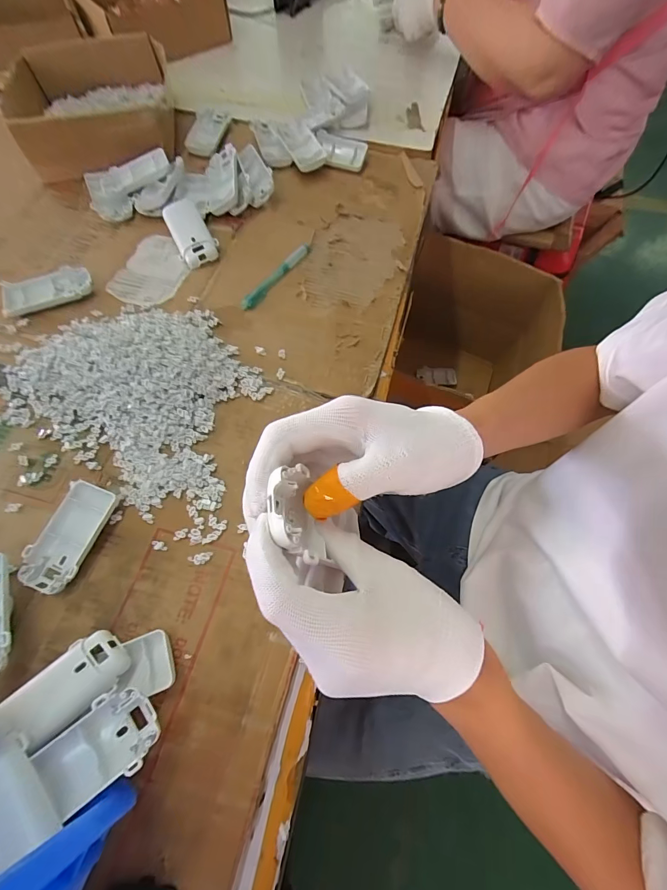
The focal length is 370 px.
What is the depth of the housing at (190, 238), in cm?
47.7
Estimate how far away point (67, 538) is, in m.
0.331
